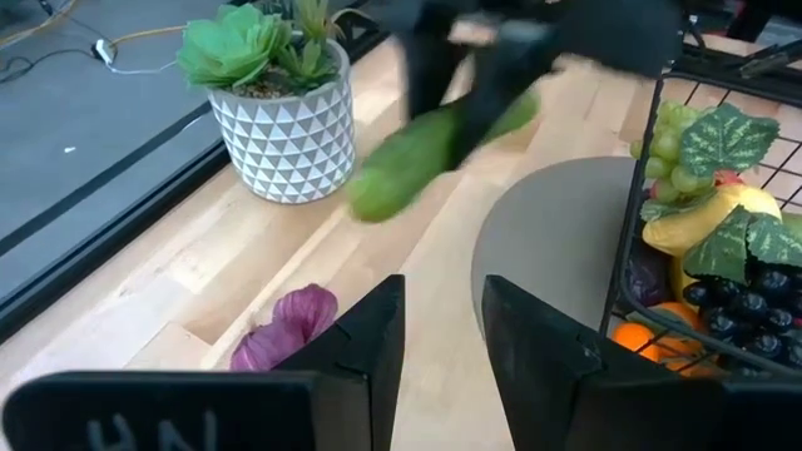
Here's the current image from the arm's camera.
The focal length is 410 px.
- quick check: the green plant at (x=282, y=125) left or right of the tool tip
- left
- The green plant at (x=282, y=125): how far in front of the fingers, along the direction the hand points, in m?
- ~0.269 m
